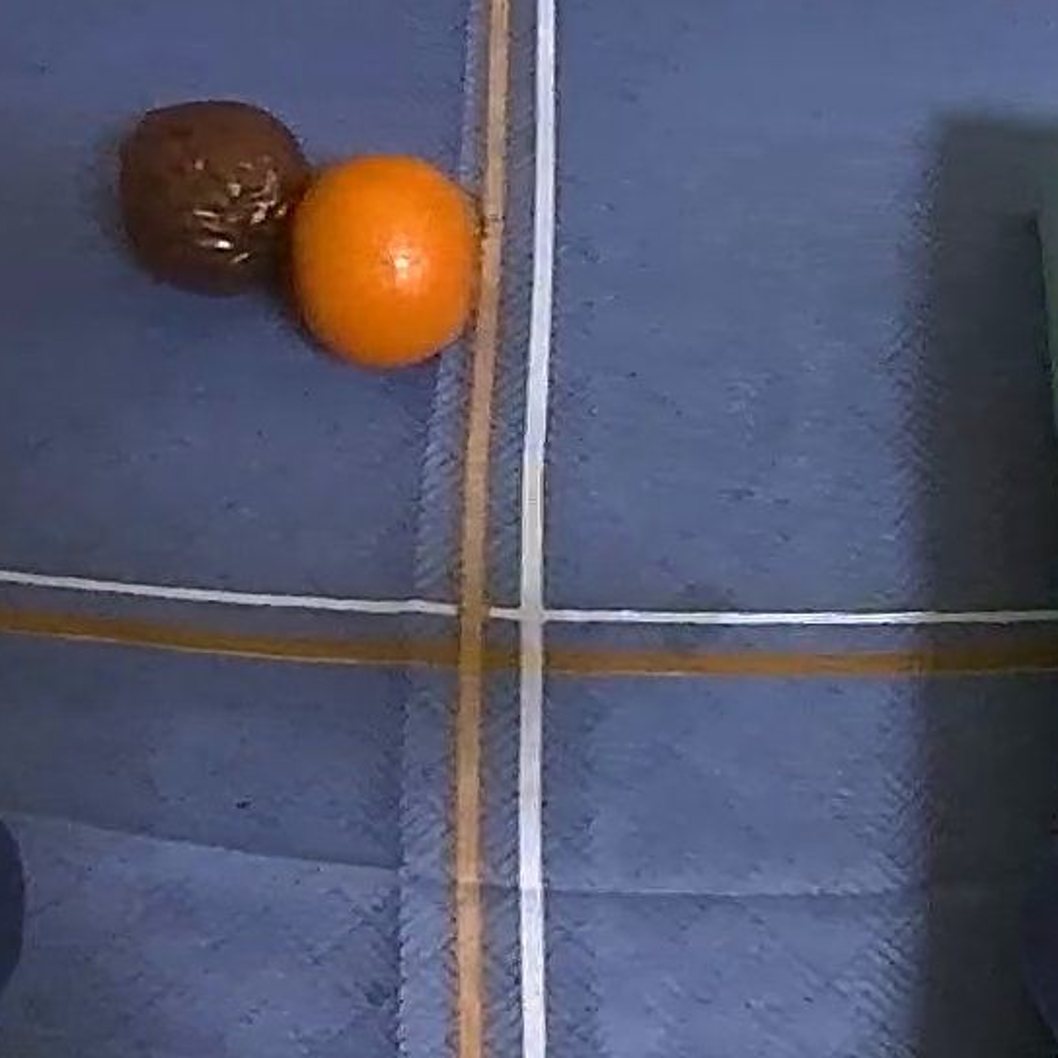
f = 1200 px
In image terms, which way, right or left, should the gripper shift to go from the dark round fruit at pixel x=213, y=180 over to the orange at pixel x=386, y=232?
=> Right.
Should the camera pan left to bring the dark round fruit at pixel x=213, y=180 to the centre of the shot?
=> Yes.
